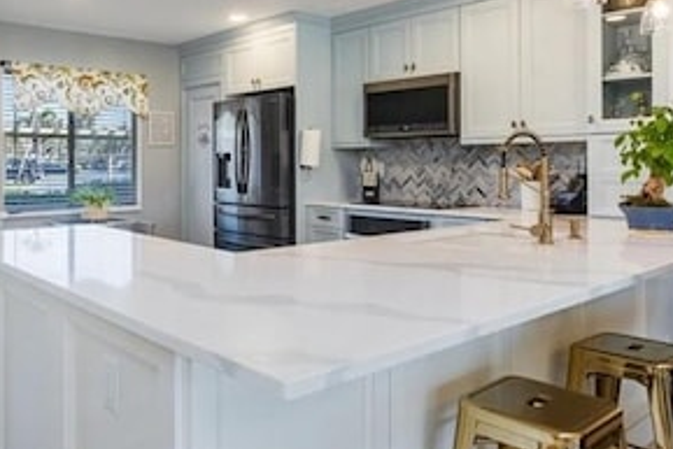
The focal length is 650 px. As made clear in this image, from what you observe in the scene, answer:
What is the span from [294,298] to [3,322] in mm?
1120

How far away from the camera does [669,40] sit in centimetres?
363

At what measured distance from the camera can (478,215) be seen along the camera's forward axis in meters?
4.33

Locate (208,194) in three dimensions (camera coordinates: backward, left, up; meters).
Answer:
(-5.91, 1.22, 0.29)

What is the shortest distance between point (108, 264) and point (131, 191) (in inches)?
167

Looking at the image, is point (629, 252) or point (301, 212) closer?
point (629, 252)

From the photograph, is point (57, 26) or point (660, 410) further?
point (57, 26)

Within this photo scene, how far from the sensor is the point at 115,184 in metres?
5.82

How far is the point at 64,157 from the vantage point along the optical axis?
5434 millimetres

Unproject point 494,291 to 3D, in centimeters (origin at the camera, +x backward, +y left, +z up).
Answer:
(-169, -36, -15)

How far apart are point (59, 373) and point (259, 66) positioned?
4053 millimetres

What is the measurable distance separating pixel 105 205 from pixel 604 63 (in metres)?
3.45

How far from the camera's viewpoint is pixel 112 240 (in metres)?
2.39

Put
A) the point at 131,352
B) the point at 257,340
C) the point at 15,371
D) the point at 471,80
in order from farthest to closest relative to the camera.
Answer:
the point at 471,80, the point at 15,371, the point at 131,352, the point at 257,340

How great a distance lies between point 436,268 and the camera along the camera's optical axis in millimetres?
2018

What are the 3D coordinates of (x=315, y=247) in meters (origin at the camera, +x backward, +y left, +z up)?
(-2.42, 0.09, -0.08)

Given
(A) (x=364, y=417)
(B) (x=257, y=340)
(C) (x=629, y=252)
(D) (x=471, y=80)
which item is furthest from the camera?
(D) (x=471, y=80)

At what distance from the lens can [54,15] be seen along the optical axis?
4736mm

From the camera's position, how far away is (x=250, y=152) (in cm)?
523

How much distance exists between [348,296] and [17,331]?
1.09 m

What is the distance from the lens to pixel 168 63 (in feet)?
19.9

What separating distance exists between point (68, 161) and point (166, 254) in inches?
154
